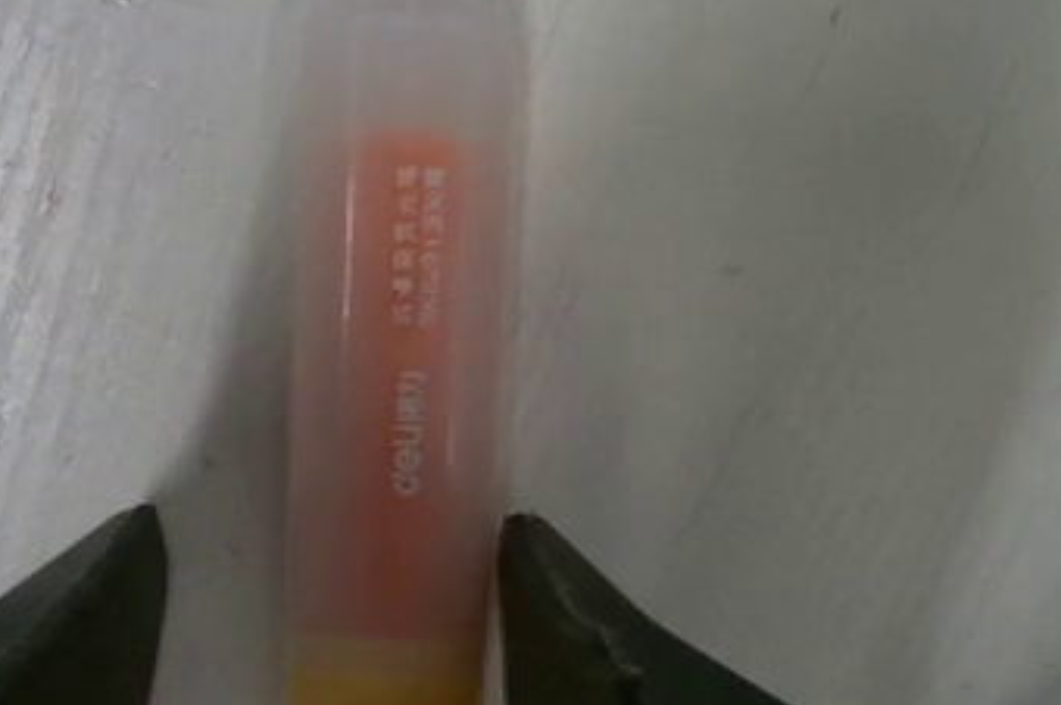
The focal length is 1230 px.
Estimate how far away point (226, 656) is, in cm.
15.4
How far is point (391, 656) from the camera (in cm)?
13.7
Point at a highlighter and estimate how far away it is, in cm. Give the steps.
Pixel: (404, 63)
Edge pixels: (291, 483), (494, 483)
Size in pixels = 494 - 291 = 203 px
True size ≈ 2.3 cm
Depth = focal length × true size / size in pixels = 1230 × 2.3 / 203 = 13.9 cm
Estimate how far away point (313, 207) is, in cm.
13.4
